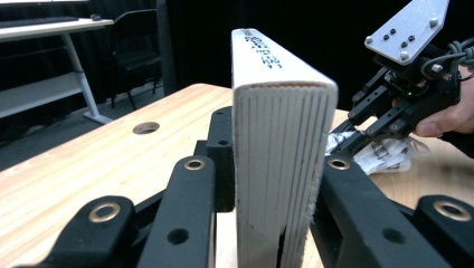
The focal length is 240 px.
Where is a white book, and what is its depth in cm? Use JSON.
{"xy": [285, 94], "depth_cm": 5.1}
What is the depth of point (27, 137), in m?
1.671
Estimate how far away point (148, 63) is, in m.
1.870
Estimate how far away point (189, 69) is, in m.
1.544
